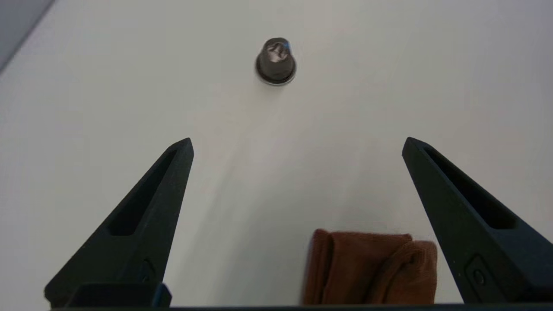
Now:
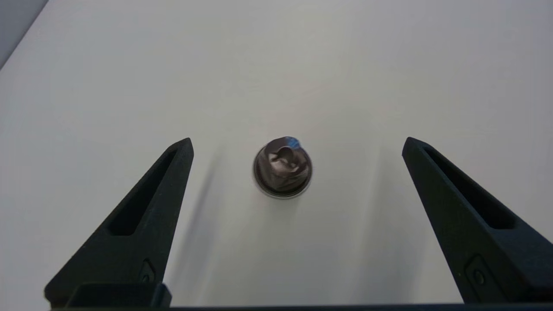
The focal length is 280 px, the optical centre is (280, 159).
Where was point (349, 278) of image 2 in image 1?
[310, 144]
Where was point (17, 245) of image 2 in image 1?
[85, 91]
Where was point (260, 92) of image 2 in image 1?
[267, 12]
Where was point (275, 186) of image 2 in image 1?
[269, 74]
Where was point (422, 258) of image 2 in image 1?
[361, 139]
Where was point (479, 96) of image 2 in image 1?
[426, 40]
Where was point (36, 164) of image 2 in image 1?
[99, 39]
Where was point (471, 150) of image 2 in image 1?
[411, 76]
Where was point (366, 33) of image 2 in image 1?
out of view
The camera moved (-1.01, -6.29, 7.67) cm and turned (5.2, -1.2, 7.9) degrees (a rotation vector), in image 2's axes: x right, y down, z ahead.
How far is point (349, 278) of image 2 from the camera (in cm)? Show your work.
In image 1: (310, 144)
Lens distortion: small
Without the rotation = (310, 144) rotated by (-5.2, 1.2, -7.9) degrees = (315, 165)
Disparity in y = 165 − 278 = -113 px
Pixels from centre = 165 − 159 = 6 px
Depth = (focal length × move down − pixels from centre × move ahead) ÷ disparity = (280 × (-6.29) − 6 × 7.67) ÷ (-113) = (-1761.2 − 46.02) ÷ (-113) = -1807.22 ÷ (-113) = 16.0 cm
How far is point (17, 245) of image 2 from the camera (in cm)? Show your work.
In image 1: (85, 91)
Lens distortion: small
Without the rotation = (85, 91) rotated by (-5.2, 1.2, -7.9) degrees = (91, 144)
Disparity in y = 144 − 245 = -101 px
Pixels from centre = 144 − 159 = -15 px
Depth = (focal length × move down − pixels from centre × move ahead) ÷ disparity = (280 × (-6.29) − (-15) × 7.67) ÷ (-101) = (-1761.2 − (-115.05)) ÷ (-101) = -1646.15 ÷ (-101) = 16.3 cm
